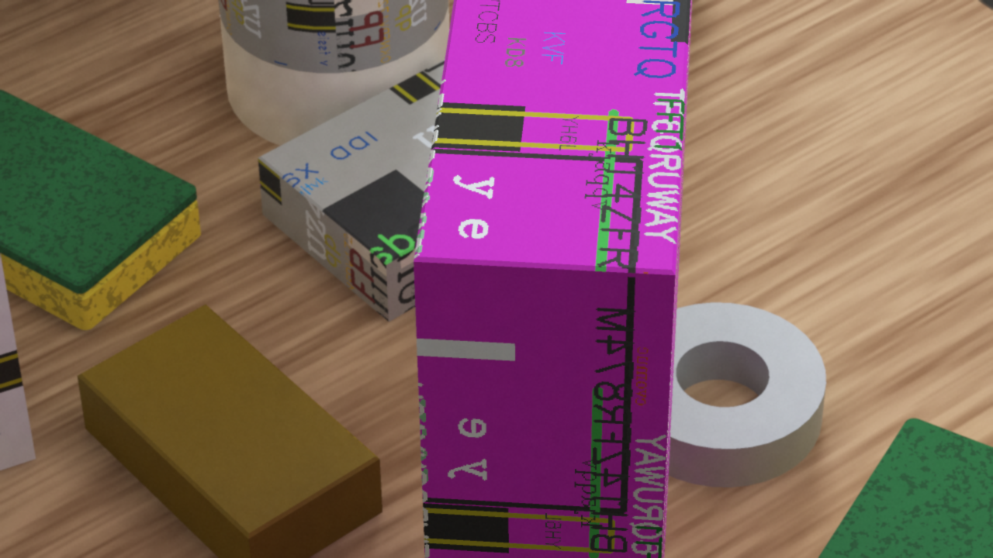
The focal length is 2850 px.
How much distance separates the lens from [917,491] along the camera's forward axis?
927mm

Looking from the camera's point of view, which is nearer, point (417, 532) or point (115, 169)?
point (417, 532)

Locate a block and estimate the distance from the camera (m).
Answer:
(230, 442), 0.940 m

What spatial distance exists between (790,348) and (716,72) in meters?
0.176

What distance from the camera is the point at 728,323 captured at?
39.06 inches

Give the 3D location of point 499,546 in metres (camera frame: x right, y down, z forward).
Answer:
(0.001, 0.062, 0.664)

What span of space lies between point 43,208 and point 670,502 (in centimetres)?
25.4

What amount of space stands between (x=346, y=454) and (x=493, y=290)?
13.24 inches

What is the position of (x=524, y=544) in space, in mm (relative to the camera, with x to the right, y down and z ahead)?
(6, 62, 663)

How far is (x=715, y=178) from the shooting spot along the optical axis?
1.077 meters

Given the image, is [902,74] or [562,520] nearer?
[562,520]

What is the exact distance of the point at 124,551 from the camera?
0.943m

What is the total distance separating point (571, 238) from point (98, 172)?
46.7 centimetres

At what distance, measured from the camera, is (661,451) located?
637 millimetres

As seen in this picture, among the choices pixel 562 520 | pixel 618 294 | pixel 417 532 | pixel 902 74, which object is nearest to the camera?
pixel 618 294

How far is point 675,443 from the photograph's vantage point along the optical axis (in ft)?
3.129

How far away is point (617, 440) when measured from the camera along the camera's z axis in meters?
0.636

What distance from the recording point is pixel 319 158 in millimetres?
1042
